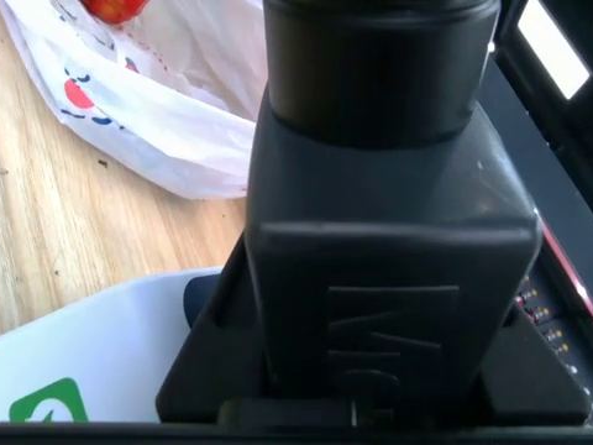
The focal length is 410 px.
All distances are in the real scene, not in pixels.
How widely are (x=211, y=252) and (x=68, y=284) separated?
0.130 m

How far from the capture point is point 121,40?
11.60 inches

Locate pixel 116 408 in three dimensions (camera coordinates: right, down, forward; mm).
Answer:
(-39, 41, 90)

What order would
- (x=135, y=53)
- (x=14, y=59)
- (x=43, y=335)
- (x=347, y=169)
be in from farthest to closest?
(x=135, y=53) > (x=14, y=59) > (x=43, y=335) > (x=347, y=169)

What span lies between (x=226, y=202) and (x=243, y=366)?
0.297 metres

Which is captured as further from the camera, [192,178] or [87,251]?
[192,178]

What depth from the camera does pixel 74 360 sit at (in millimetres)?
93

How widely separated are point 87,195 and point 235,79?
0.287 meters

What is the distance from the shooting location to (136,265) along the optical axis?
196 mm

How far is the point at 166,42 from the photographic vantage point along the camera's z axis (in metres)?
0.390

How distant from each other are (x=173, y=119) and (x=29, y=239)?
0.084 metres

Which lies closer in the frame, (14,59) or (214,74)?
(14,59)

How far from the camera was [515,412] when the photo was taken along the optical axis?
0.062 metres

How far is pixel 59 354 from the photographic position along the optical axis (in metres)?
0.093

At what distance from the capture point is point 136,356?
3.64 inches

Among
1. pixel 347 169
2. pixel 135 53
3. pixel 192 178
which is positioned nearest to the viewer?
pixel 347 169

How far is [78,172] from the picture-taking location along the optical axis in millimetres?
190

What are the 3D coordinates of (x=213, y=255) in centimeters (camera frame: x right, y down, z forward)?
(-5.8, 2.3, 28.2)

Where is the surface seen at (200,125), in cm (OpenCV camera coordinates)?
(-4.7, -4.8, 20.2)

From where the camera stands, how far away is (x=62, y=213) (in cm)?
16.8

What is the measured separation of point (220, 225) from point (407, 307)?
274mm

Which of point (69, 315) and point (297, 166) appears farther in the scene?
point (69, 315)
